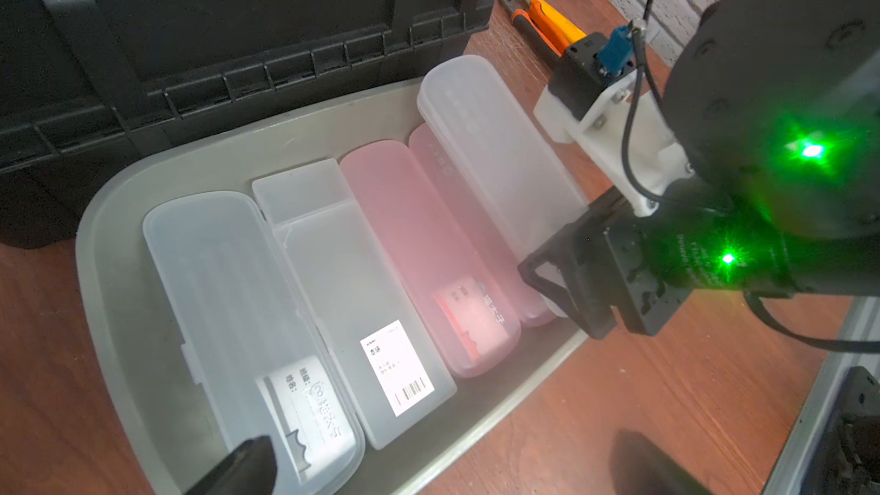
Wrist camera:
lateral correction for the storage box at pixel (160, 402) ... left
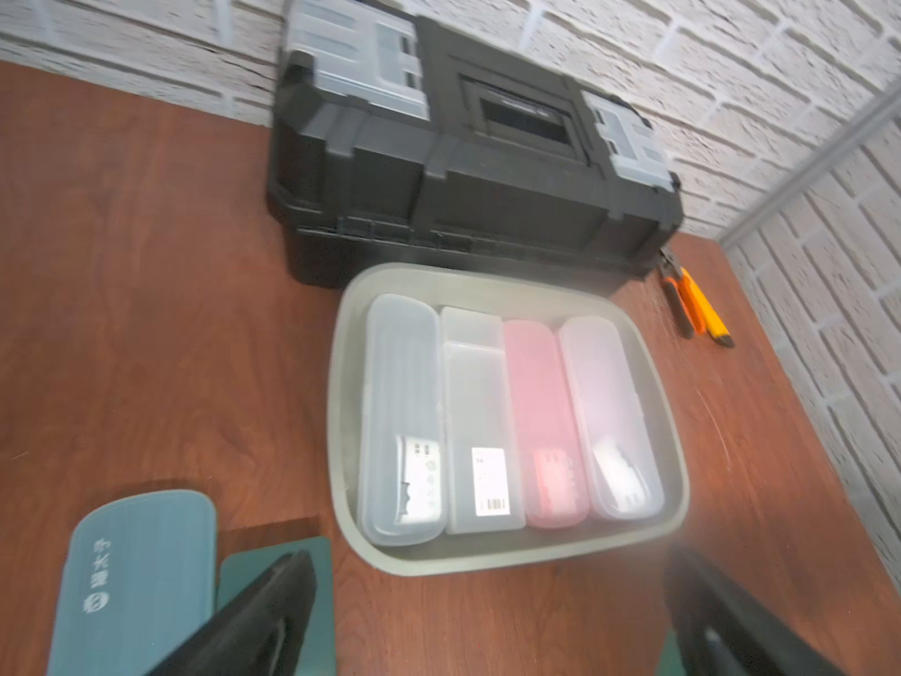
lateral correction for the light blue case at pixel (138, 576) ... left
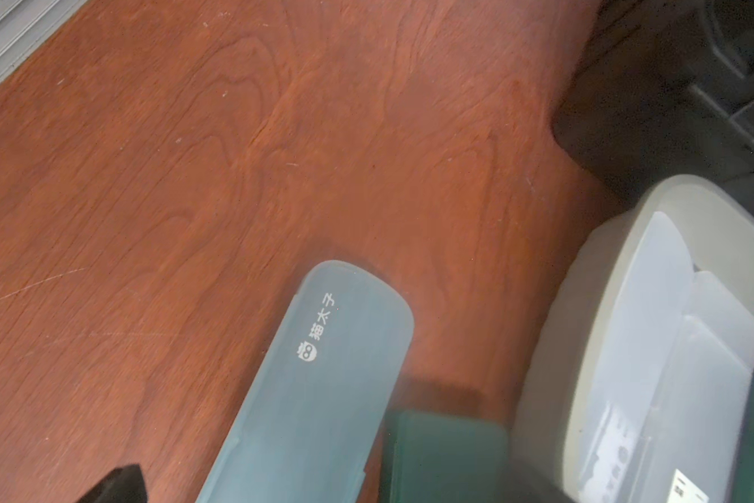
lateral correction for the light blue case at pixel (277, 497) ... left
